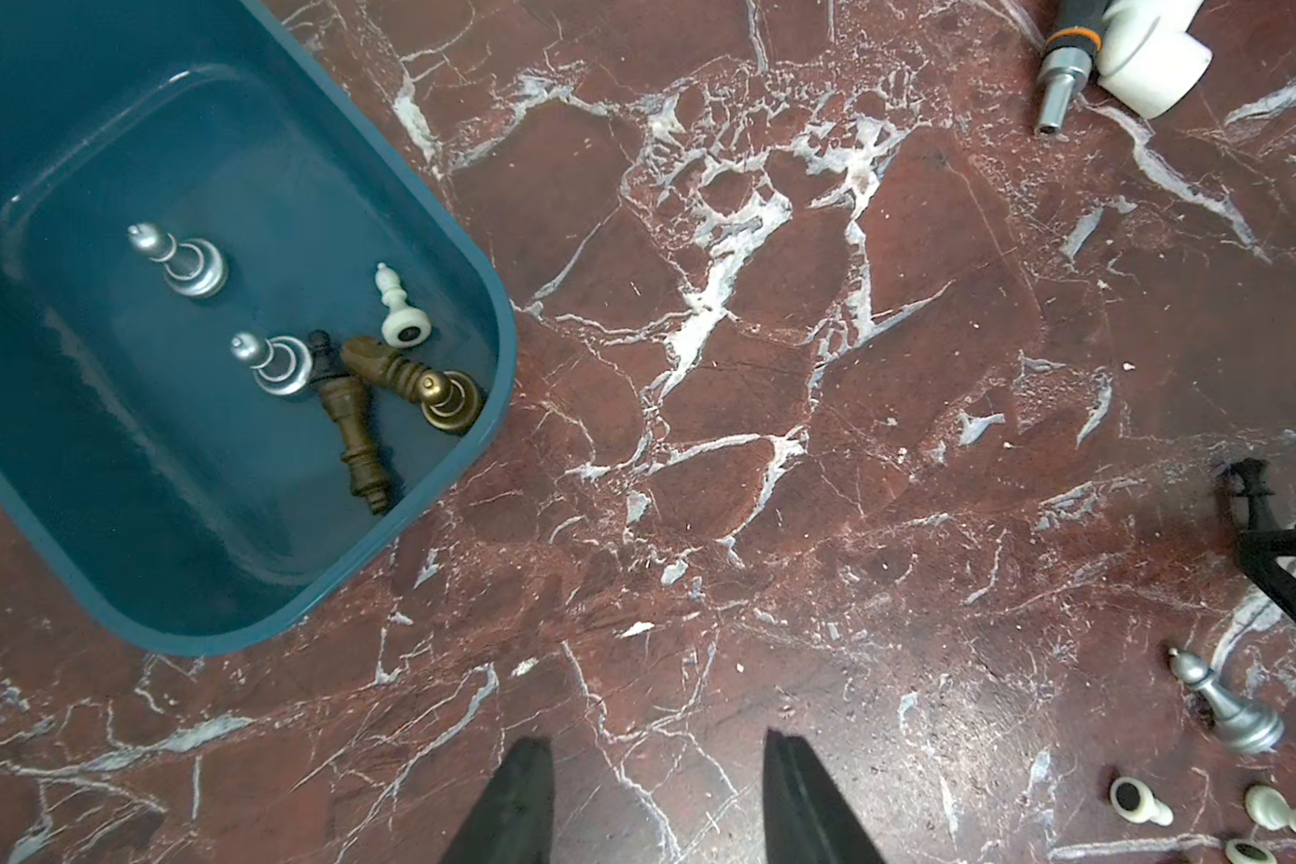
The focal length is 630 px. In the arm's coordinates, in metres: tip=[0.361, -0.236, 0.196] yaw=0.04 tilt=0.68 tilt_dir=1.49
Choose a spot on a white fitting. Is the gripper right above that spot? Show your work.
White fitting: pixel (1152, 59)
Where the gripper would land: (618, 622)
Offset right in the picture: about 0.255 m
Offset up in the picture: about 0.245 m
Picture right, in the arm's axes = (cos(yaw), sin(yaw)) = (cos(0.04), sin(0.04)) = (0.999, 0.040)
Picture up, in the arm's axes = (-sin(yaw), cos(yaw)) = (-0.040, 0.999)
Move = offset right * picture right + offset up * picture up = 0.255 * (0.999, 0.040) + 0.245 * (-0.040, 0.999) = (0.245, 0.255) m
Goal = tip + move = (0.361, -0.236) + (0.245, 0.255) = (0.606, 0.019) m
Length of the move = sqrt(0.245^2 + 0.255^2) = 0.354 m
Lined up (within 0.02 m)? 0.354 >= 0.02, so no
